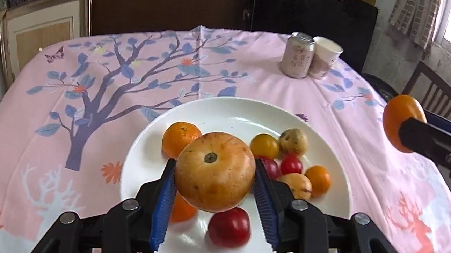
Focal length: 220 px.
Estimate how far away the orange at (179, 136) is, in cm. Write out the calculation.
Real size ≈ 4.6 cm
Edge pixels: (163, 152), (192, 124)
Size in the image = √((192 - 163)² + (152 - 124)²) = 40 px
Distance = focal length × real size / size in the image = 220 × 4.6 / 40 = 25.3 cm
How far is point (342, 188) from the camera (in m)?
0.213
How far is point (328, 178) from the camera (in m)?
0.215
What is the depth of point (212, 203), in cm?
9.9
